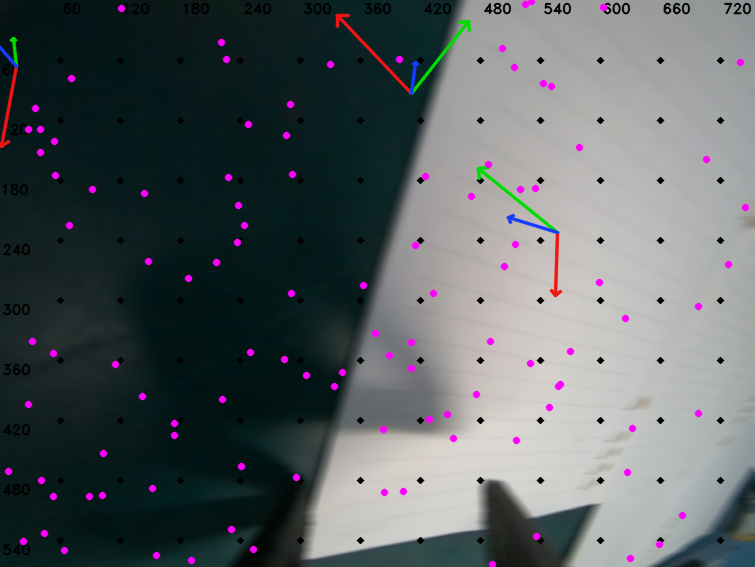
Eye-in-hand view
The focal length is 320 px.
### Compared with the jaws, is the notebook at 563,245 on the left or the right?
right

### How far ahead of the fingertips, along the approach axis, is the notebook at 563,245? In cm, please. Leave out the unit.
3.0

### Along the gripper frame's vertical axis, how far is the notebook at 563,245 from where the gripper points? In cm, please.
5.8 up

